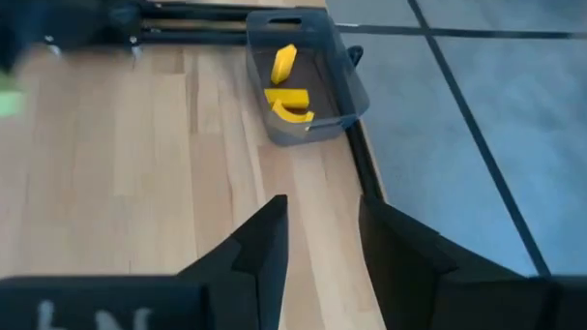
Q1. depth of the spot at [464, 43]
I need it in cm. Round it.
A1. Roughly 203 cm.

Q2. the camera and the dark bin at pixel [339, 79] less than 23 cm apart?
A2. No.

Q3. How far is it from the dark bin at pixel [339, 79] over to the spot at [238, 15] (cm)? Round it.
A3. Roughly 21 cm.

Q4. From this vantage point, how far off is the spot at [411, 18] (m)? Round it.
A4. Roughly 2.01 m.

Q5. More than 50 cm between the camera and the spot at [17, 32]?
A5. No.

